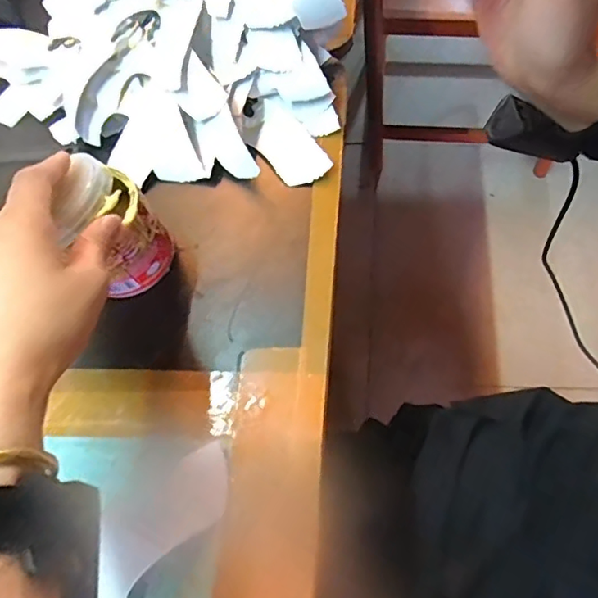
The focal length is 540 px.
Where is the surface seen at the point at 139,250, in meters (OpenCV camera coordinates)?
(-0.101, -0.034, 0.366)

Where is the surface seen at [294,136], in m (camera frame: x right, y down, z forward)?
(-0.003, -0.133, 0.426)

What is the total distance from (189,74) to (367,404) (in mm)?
823

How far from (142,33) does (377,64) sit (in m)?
0.696

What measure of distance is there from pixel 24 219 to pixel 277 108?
8.85 inches

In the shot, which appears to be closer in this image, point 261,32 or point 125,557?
point 125,557

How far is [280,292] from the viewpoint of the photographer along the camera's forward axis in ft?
1.276

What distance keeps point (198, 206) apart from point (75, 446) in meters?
0.180

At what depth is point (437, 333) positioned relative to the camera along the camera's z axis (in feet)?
3.721

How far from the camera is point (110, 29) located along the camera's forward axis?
44.6 centimetres

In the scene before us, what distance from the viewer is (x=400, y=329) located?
1141 millimetres

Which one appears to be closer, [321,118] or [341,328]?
[321,118]

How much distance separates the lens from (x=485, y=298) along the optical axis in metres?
1.136

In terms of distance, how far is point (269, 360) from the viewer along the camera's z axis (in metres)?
0.370

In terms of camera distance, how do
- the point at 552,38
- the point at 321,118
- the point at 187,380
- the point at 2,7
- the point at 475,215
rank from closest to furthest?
1. the point at 552,38
2. the point at 187,380
3. the point at 321,118
4. the point at 2,7
5. the point at 475,215

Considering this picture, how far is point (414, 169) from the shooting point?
4.059 ft

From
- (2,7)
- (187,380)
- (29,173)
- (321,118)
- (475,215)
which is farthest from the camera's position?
(475,215)

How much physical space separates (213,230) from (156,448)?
6.06 inches

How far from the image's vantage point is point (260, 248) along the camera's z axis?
40.5 cm

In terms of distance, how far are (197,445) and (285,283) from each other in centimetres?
11.6

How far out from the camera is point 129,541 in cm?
34.0

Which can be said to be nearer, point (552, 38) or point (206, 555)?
point (552, 38)

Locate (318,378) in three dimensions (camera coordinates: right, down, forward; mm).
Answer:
(15, 49, 360)
